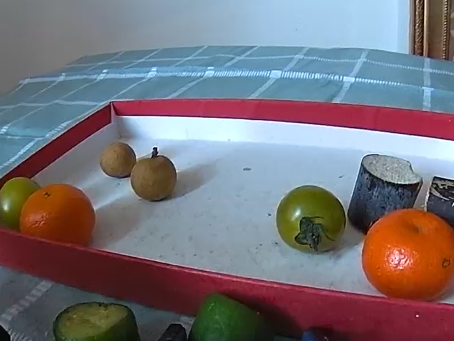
<question>Keeping the green oval fruit at (16, 190) visible while masking the brown fruit at (154, 177), from which side of the image should a card slide in: right or left?
a: left b: right</question>
<answer>b</answer>
<question>For a narrow frame that holds only half the photo, left or right, which half should go in so the brown fruit at (154, 177) is included?
a: left b: right</question>
<answer>a</answer>
